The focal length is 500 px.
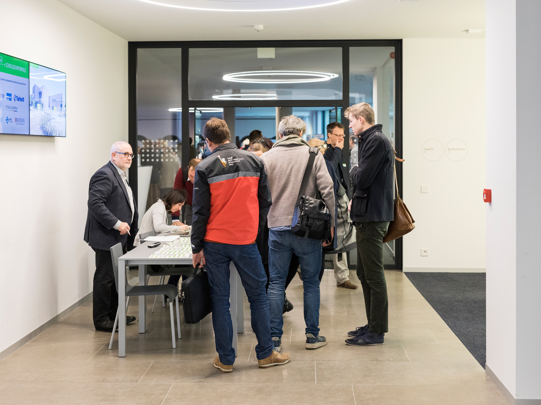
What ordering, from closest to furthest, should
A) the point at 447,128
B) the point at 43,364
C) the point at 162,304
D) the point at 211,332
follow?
the point at 43,364 → the point at 211,332 → the point at 162,304 → the point at 447,128

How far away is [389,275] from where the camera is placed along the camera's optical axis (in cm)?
634

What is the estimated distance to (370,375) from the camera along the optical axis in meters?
3.26

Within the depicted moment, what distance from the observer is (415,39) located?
6.39 meters

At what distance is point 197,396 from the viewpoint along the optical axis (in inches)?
118

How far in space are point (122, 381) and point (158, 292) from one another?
2.37 feet

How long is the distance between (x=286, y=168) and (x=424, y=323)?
1.99m

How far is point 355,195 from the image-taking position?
12.0 feet

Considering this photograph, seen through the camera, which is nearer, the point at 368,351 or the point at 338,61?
the point at 368,351

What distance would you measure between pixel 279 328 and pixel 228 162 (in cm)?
134

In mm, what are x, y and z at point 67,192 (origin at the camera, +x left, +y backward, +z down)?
(1961, -4873, -100)

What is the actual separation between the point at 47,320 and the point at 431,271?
4.59 m

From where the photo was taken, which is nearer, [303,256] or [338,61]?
[303,256]

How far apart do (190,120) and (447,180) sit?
3.49 meters

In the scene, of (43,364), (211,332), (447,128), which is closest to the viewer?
(43,364)

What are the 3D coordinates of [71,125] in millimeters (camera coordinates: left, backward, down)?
(1973, -4994, -764)

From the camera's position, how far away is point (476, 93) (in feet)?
20.8

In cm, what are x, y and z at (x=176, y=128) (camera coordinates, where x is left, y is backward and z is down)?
(128, -679, -100)

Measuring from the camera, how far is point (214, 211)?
3141 mm

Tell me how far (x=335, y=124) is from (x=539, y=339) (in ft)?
8.51

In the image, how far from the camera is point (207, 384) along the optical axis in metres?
3.16

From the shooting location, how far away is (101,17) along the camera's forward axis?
540 centimetres

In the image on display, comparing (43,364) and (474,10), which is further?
(474,10)
